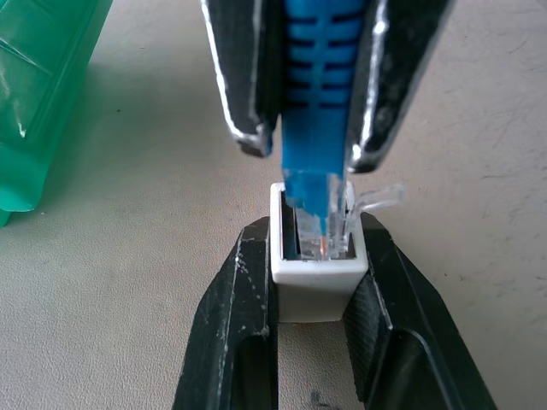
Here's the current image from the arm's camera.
Find the distance between the surface at (x=117, y=377) and the surface at (x=95, y=394).
approx. 0.2 inches
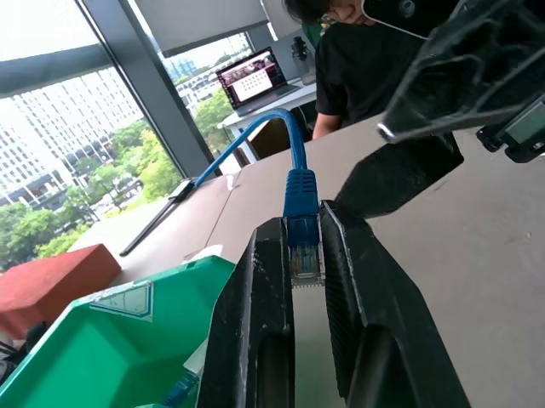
Find the distance between the surface at (x=444, y=149) and the surface at (x=171, y=315).
approx. 9.3 inches
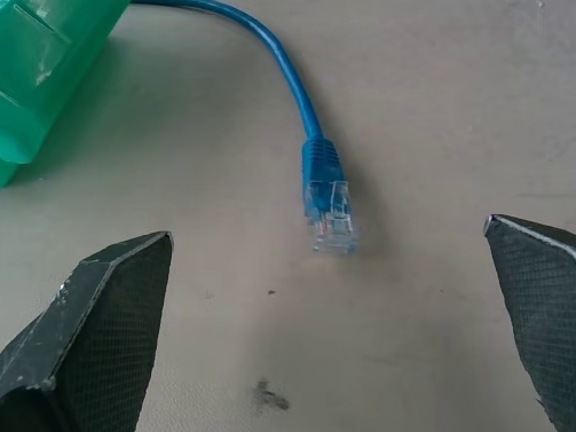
Find the distance between the surface at (x=296, y=336) and the surface at (x=502, y=288).
approx. 1.9 inches
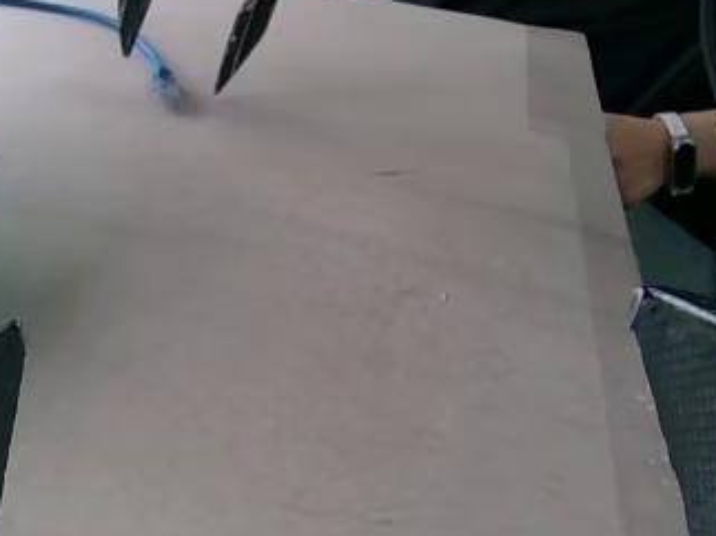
Find the distance between the surface at (x=344, y=277) and the surface at (x=118, y=58).
approx. 9.6 inches
